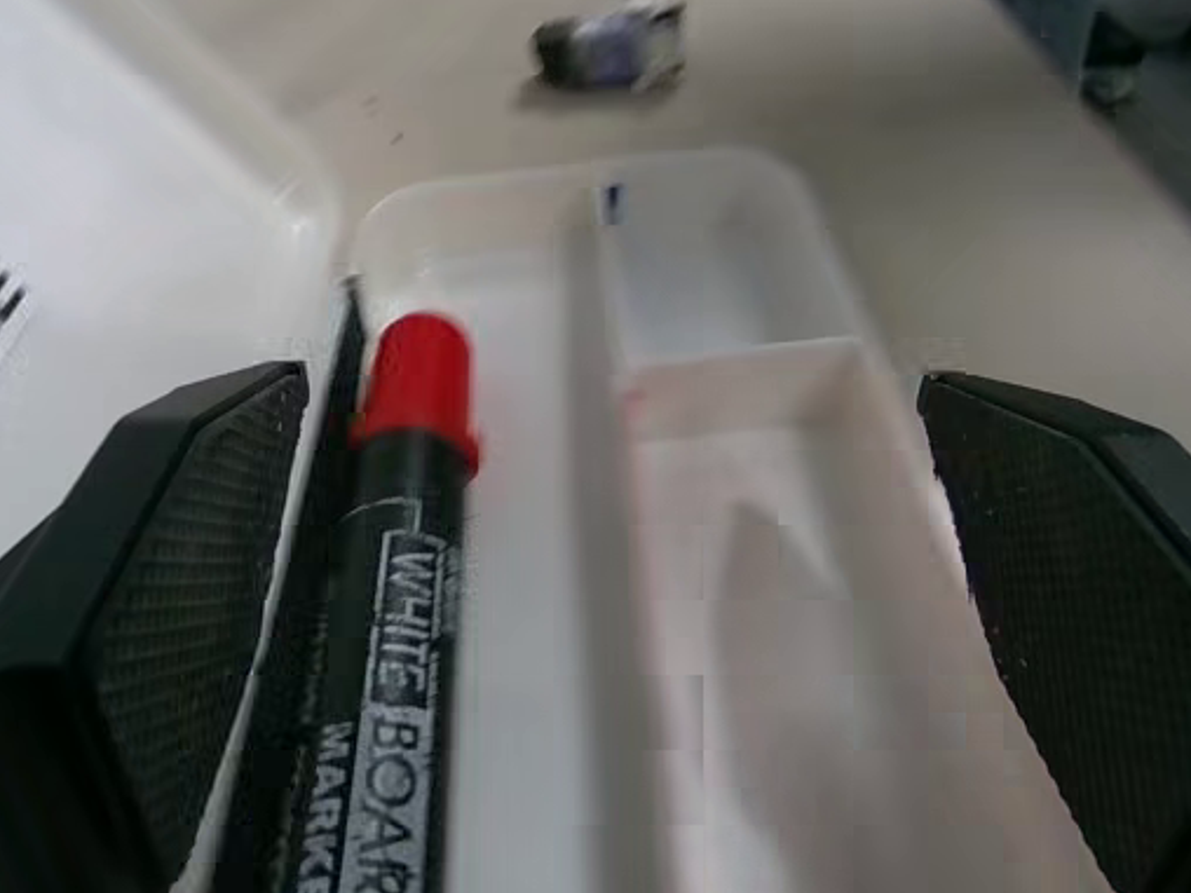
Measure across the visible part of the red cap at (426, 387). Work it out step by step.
True size ≈ 1.9 cm
Opposite edges: (371, 373), (473, 399)
Size in the image = √((473 − 371)² + (399 − 373)²) = 105 px
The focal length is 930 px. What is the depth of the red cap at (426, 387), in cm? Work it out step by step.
Distance from the camera = focal length × true size / size in the image = 930 × 1.9 / 105 = 16.8 cm
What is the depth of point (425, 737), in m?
0.121
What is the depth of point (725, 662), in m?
0.136
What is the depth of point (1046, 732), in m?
0.078
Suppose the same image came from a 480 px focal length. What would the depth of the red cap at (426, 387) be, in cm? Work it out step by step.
Distance from the camera = focal length × true size / size in the image = 480 × 1.9 / 105 = 8.7 cm
